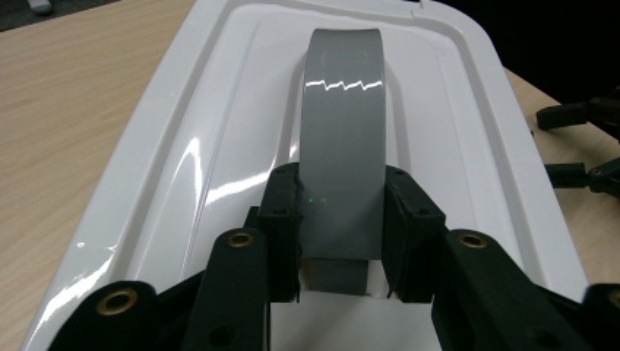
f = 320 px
Question: In terms of depth, which comes first from the camera: the spot at 421,237 or the spot at 59,35?
Answer: The spot at 421,237.

Question: What's the length of the vector from the spot at 15,68 to the spot at 224,246 in cm?
Answer: 37.8cm.

Question: distance from camera to the spot at 15,68 in cm?
Answer: 30.7cm.

Question: Between the spot at 107,152 and the spot at 59,35, what's the distance in cm?
Answer: 17.8cm.

Question: Which is at less depth: the spot at 224,246 or the spot at 544,160?
Answer: The spot at 224,246.

Question: From the spot at 421,237, how far is the spot at 544,160 in cm?
Answer: 32.6cm.

